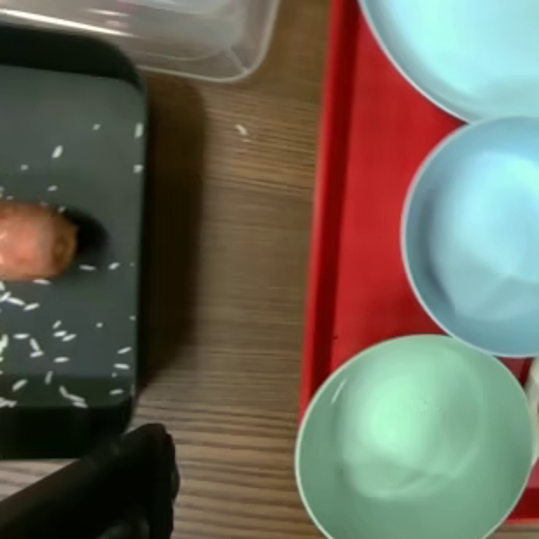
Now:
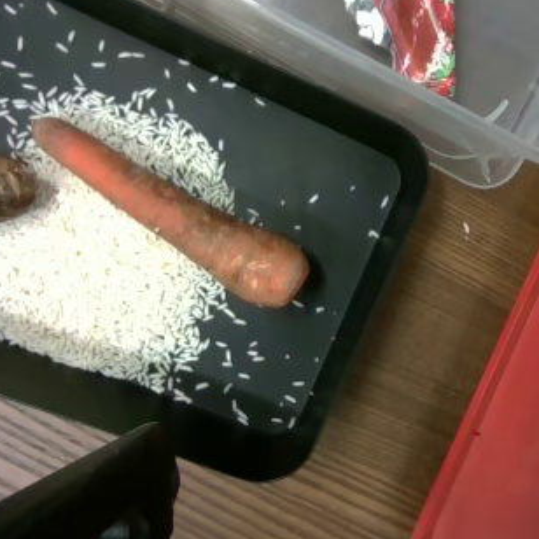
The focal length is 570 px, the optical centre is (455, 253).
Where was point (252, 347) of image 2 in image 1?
[57, 327]
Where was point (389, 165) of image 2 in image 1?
[125, 89]
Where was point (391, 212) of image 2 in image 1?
[146, 139]
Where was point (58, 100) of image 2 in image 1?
out of view
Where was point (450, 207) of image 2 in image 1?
[216, 113]
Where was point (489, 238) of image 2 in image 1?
[272, 133]
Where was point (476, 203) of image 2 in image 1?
[243, 100]
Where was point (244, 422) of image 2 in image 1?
[81, 405]
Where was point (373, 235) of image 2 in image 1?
[139, 169]
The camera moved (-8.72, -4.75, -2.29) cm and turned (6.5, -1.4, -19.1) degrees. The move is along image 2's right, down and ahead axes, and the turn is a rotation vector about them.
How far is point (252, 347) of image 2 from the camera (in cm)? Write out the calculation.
Match in image 1: (57, 327)
Lens distortion: too large to triangulate
Depth ≈ 30.2 cm
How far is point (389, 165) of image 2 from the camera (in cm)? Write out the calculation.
Match in image 1: (125, 89)
Lens distortion: small
With the camera's turn undone = (125, 89) rotated by (-6.5, 1.4, 19.1) degrees = (212, 67)
Parallax in x = 212 - 389 = -177 px
Pixels from centre = 212 - 455 = -243 px
Depth = (focal length * move right - pixels from centre * move ahead) / parallax = (570 * (-8.72) - (-243) * (-2.29)) / (-177) = (-4970.4 - 556.47) / (-177) = -5526.87 / (-177) = 31.2 cm
